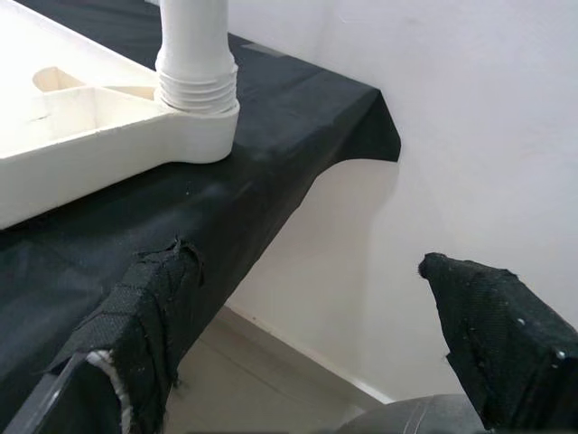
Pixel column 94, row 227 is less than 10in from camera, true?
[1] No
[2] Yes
[2]
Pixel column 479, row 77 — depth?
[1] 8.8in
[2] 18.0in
[2]
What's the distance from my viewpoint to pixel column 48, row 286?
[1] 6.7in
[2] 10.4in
[1]
